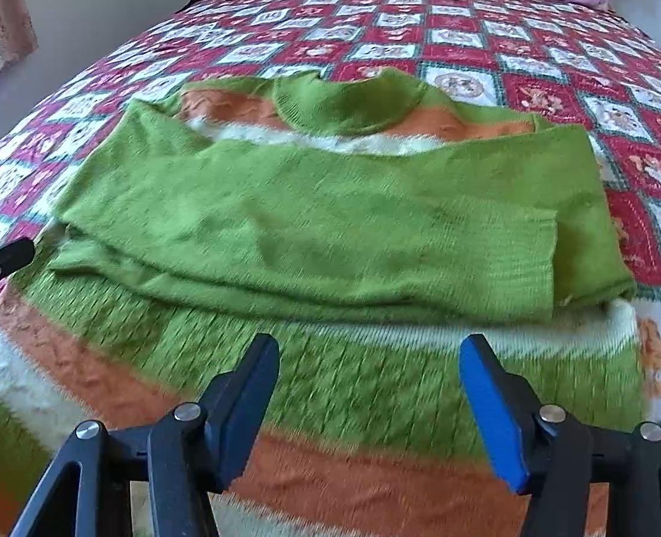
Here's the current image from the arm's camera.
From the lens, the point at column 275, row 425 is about 13.2 centimetres away.
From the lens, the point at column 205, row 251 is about 18.6 centimetres away.
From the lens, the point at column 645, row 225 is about 17.6 centimetres away.
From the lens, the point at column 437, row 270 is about 15.3 centimetres away.
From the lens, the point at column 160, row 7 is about 147.9 centimetres away.
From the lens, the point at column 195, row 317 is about 17.2 centimetres away.
